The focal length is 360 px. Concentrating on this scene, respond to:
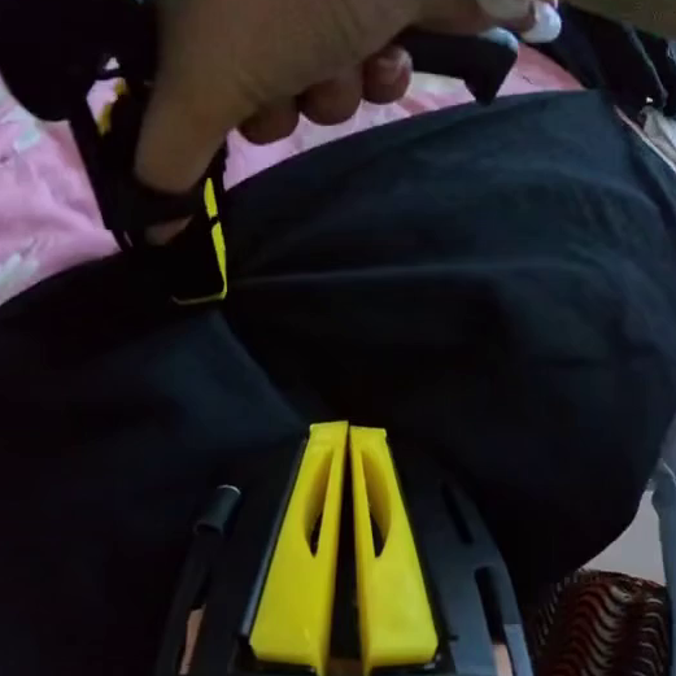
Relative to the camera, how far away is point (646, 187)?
29.4cm

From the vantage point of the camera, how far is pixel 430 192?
234 millimetres

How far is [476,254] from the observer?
21.5cm

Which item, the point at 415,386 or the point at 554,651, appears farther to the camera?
the point at 554,651

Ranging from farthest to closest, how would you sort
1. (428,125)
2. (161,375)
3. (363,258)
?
(428,125)
(363,258)
(161,375)

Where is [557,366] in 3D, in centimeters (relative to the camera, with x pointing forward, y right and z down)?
(17.8, 11.9, 1.1)

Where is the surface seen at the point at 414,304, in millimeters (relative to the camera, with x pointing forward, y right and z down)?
(195, 40, -19)

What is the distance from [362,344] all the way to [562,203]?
0.686 feet

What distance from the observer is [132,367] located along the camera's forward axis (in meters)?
0.161

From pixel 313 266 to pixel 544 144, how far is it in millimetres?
259

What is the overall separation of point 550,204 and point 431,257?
0.416 feet

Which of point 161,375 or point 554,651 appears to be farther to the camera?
point 554,651

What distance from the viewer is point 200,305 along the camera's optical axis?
0.187m

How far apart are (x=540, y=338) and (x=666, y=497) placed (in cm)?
31.0

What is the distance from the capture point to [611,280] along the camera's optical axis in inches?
8.35

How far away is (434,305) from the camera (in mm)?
194

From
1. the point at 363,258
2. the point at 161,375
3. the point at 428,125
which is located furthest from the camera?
the point at 428,125

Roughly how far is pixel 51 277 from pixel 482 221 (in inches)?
10.56

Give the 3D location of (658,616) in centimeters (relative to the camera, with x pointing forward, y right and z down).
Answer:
(19.6, 32.1, 25.1)

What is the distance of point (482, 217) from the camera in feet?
0.757

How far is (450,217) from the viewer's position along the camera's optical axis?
227 millimetres

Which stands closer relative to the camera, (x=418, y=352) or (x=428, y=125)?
(x=418, y=352)

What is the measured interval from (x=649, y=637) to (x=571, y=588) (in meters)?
0.145
